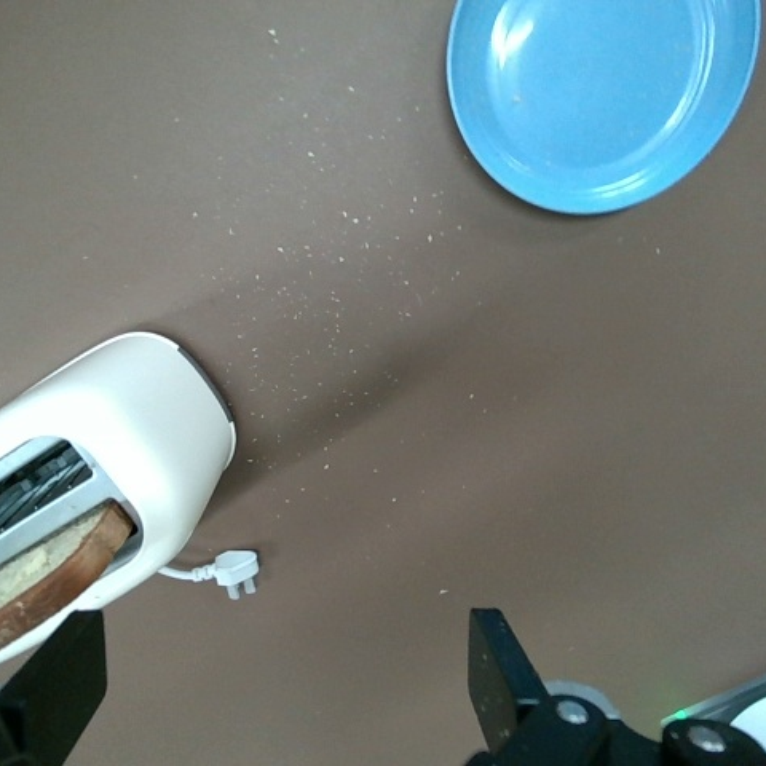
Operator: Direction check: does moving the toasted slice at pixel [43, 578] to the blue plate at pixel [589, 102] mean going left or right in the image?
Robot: right
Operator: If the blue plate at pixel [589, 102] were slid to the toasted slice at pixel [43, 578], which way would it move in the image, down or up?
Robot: down
